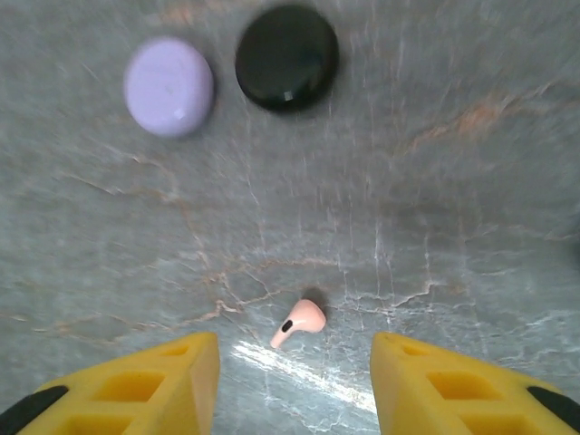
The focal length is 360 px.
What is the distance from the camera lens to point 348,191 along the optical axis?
0.540 ft

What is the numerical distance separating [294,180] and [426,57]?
0.080m

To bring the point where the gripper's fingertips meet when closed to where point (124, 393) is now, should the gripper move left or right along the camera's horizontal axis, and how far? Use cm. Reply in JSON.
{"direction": "left", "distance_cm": 3.4}

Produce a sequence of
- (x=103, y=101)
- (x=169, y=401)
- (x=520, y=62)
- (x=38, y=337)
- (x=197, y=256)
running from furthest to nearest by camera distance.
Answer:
(x=38, y=337) > (x=103, y=101) > (x=197, y=256) > (x=520, y=62) > (x=169, y=401)

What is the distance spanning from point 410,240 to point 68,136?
218 millimetres

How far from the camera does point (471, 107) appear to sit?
146 millimetres

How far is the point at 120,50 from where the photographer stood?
0.211 m

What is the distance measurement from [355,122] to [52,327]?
23.5cm

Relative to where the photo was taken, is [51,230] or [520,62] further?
[51,230]

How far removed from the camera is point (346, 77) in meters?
0.164

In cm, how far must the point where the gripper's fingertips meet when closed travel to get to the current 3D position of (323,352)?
8.4

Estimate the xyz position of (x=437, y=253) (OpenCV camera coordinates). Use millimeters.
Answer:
(62, 17, 152)

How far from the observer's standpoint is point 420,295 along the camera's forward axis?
154 millimetres

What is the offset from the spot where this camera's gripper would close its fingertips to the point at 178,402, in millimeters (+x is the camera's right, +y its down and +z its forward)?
(-21, -1, -29)

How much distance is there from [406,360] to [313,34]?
0.132 metres

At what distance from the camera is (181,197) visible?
0.645 ft

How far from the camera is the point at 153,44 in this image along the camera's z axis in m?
0.180

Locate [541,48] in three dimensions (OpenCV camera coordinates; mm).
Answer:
(97, -65, 138)

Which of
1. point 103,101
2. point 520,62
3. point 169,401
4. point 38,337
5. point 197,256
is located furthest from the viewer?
point 38,337

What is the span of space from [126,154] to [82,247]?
0.224ft

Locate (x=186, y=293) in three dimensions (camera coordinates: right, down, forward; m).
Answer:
(-0.060, 0.044, 0.196)

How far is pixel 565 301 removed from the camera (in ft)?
0.446

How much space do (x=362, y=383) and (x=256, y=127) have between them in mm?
134

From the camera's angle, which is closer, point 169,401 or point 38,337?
point 169,401

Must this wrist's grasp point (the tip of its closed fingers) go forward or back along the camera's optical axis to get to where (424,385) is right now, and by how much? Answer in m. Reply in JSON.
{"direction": "back", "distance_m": 0.029}

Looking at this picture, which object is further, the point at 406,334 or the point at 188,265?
the point at 188,265

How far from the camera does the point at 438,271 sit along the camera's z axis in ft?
0.498
